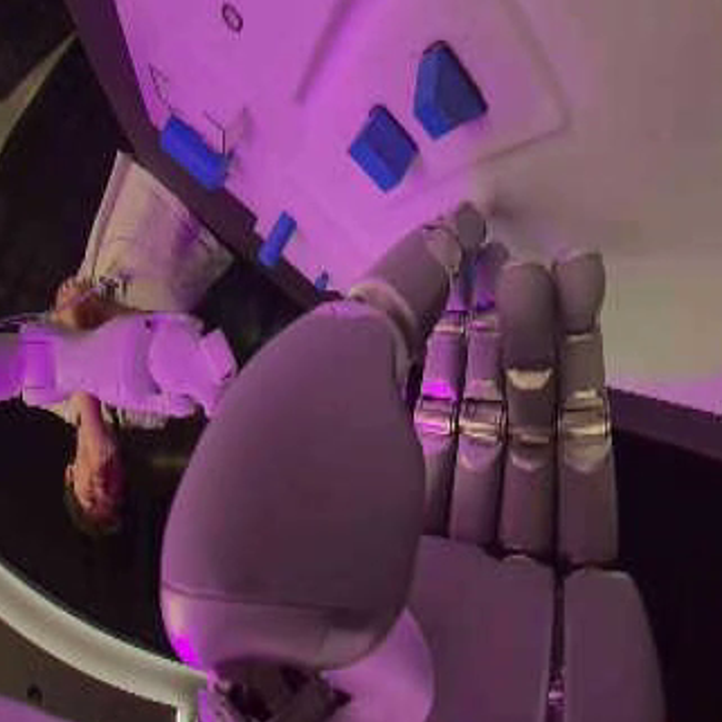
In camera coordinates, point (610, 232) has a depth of 8.5 cm.
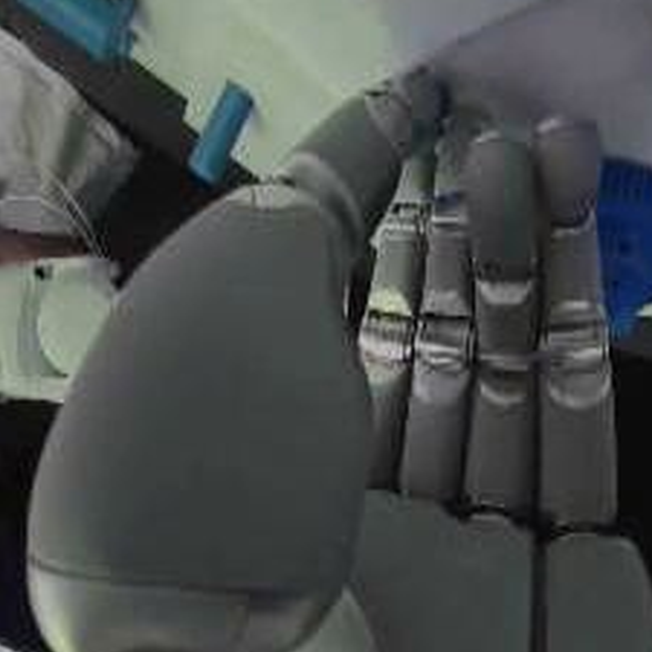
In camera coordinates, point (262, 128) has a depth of 19.3 cm.
